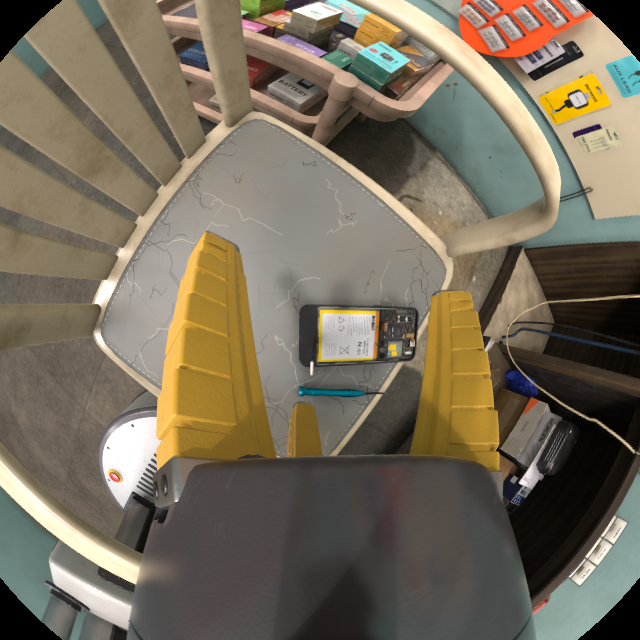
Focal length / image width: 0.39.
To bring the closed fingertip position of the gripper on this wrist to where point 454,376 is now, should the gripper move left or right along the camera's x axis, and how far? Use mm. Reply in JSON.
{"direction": "right", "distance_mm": 41}

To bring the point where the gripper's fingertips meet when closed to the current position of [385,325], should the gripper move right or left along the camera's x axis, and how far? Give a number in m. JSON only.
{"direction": "right", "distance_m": 0.080}

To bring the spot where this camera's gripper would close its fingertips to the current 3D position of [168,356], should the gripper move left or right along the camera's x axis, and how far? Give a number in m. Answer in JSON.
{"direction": "left", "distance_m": 0.044}

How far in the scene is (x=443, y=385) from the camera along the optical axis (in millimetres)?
71

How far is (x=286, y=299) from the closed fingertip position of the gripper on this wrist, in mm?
163

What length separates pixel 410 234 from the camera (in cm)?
32.0

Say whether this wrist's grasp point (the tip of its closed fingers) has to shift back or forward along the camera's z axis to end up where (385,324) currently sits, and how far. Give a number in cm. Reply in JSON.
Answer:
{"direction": "forward", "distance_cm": 17.2}

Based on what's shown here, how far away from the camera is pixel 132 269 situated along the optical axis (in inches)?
9.46

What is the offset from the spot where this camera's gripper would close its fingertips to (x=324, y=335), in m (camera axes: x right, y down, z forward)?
(0.002, 0.013, 0.162)

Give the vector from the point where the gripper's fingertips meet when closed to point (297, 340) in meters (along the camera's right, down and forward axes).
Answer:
(-0.030, 0.019, 0.163)

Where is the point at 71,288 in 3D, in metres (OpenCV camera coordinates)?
(-0.839, -0.106, 0.529)

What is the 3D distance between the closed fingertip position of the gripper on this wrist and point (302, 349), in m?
0.16

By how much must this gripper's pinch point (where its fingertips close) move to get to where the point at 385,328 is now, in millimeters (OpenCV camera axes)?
(80, 5, 172)

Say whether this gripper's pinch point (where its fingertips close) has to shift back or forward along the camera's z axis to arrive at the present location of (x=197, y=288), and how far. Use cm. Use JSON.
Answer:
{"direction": "back", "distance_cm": 6.8}

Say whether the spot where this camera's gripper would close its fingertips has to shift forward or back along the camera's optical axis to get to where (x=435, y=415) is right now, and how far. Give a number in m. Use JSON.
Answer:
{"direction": "back", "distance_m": 0.072}

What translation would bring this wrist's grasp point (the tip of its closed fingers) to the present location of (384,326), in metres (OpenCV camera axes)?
(0.079, 0.003, 0.174)

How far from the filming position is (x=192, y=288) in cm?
6.6
